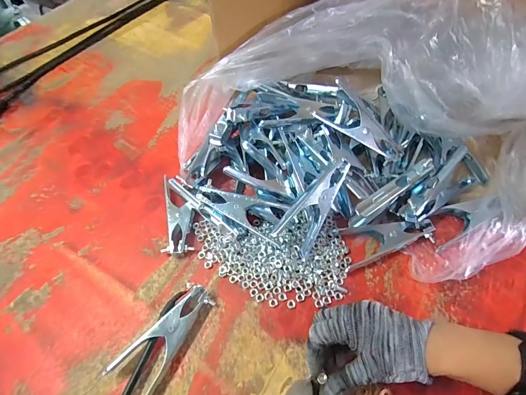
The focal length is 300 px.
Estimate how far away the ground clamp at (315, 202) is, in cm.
41.0
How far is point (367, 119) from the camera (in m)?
0.401
